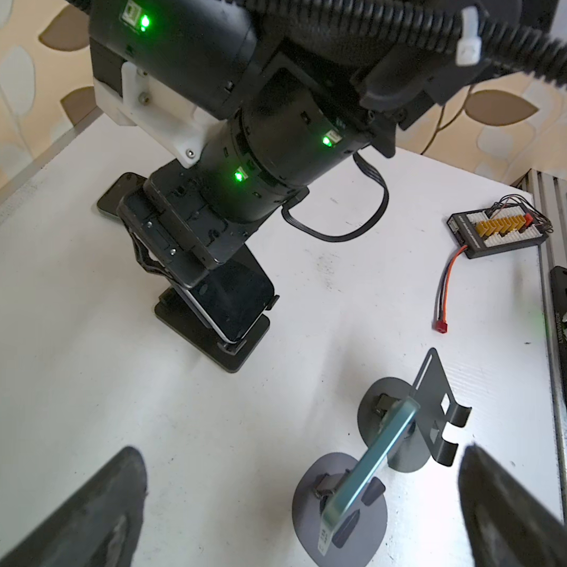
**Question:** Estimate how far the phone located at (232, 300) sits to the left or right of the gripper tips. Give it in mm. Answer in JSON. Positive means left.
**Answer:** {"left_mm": 65}

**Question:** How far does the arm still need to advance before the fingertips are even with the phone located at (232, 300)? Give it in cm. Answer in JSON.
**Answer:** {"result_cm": 20.9}

